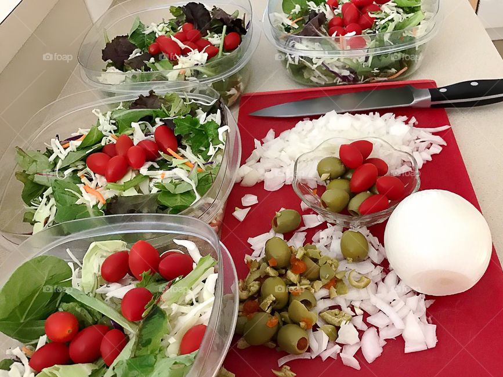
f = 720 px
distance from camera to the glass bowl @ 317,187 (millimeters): 648
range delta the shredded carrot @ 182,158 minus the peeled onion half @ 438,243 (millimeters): 105
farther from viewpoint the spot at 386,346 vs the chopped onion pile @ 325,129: chopped onion pile @ 325,129
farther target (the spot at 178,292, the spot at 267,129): spot at 267,129
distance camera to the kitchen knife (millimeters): 707
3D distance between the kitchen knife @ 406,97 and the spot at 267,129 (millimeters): 141
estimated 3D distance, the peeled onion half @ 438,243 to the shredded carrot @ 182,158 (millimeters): 240
